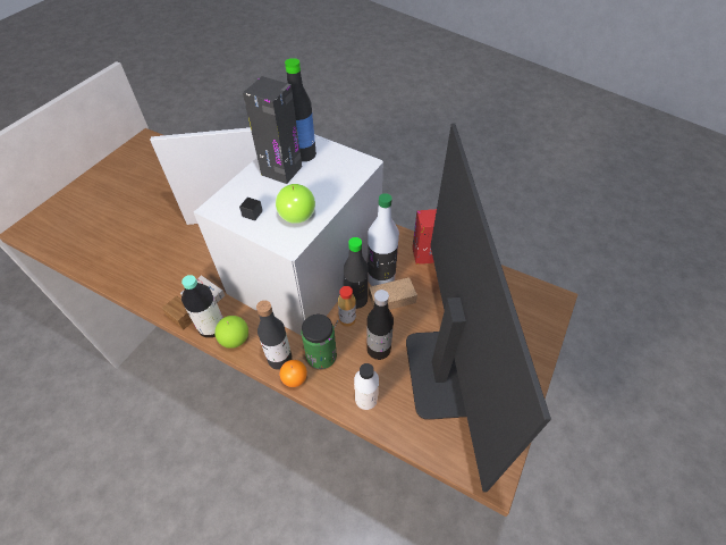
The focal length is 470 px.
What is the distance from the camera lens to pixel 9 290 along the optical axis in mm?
2328

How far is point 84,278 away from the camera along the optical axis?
1.29 metres

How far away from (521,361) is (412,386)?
1.665ft

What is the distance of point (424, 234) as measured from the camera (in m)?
1.22

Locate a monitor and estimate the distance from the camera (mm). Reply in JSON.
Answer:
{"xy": [474, 334], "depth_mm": 826}

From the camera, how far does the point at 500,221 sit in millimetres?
2606

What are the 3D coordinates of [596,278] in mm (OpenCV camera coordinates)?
(1184, 32, 2363)

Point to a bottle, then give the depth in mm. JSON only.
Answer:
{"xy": [356, 273], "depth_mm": 1111}

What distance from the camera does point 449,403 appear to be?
1.06m

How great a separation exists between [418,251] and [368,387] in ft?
1.46

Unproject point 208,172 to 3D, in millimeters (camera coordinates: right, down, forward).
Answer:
(-423, -274, 1269)

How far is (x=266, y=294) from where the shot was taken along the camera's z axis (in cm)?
111.4

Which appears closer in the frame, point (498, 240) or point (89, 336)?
point (89, 336)

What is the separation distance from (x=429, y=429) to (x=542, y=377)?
30.7 cm

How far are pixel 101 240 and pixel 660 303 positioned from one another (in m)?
2.41

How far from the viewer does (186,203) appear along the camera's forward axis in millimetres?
1345

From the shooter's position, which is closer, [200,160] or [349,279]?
[349,279]

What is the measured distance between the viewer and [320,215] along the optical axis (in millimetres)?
1004

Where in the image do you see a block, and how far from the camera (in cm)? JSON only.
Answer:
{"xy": [177, 312], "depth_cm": 116.3}

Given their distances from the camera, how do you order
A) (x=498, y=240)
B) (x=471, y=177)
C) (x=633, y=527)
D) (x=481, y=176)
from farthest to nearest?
(x=481, y=176) > (x=498, y=240) > (x=633, y=527) > (x=471, y=177)
